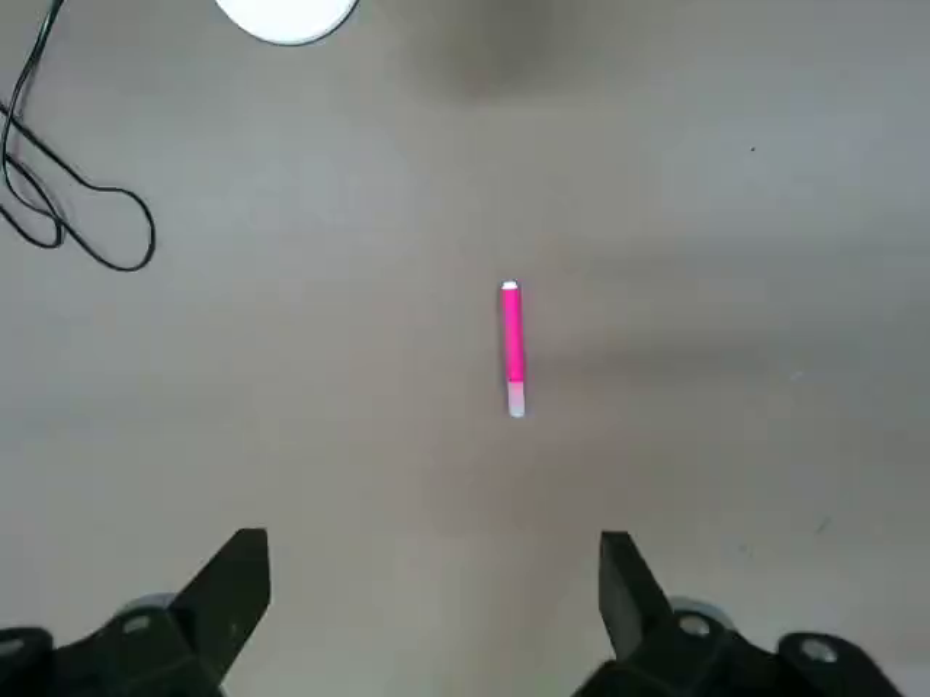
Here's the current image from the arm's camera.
(1) What's the planar correction from the current tool axis to the pink marker, in cm?
Solution: right 4.5 centimeters and up 0.7 centimeters
